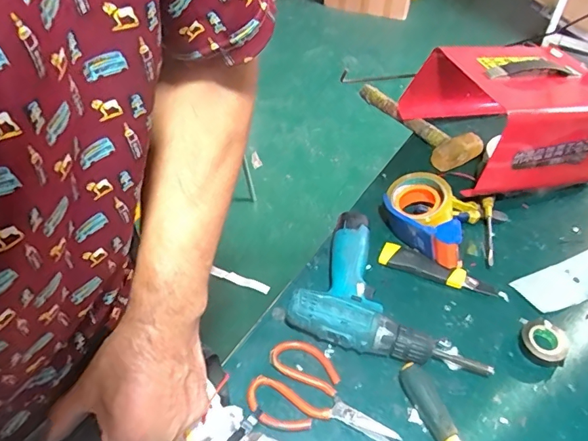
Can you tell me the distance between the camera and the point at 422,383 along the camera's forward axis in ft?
1.784

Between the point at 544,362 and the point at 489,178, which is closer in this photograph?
the point at 544,362

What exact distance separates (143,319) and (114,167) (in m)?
0.143

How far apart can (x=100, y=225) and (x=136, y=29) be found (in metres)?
0.117

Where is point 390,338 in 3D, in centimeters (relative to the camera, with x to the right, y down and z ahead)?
(12.0, 14.7, 57.2)

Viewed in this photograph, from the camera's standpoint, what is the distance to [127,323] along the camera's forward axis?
1.208ft

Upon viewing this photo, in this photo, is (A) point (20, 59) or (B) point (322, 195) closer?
(A) point (20, 59)

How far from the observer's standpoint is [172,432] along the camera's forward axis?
0.360 metres

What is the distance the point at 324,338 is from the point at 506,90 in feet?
1.612

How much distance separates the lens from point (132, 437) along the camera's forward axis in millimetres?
337

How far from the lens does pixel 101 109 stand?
0.802 ft

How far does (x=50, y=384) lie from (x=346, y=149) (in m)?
1.725

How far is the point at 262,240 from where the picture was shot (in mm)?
1662

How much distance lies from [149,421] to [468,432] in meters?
0.378

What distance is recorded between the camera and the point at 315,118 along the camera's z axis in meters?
2.055

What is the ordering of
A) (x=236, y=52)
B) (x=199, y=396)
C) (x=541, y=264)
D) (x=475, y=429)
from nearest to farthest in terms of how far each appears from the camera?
(x=236, y=52), (x=199, y=396), (x=475, y=429), (x=541, y=264)

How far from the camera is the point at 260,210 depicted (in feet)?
5.716

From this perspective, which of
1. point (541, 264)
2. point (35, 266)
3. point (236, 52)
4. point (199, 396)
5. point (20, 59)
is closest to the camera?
point (20, 59)

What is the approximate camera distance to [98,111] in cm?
24.4

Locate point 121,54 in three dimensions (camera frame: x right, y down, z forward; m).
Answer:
(-0.082, -0.079, 0.230)

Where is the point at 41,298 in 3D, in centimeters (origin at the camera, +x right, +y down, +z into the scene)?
(-13.3, 4.1, 25.7)

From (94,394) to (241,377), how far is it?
0.817ft

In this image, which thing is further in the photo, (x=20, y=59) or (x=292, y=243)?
(x=292, y=243)
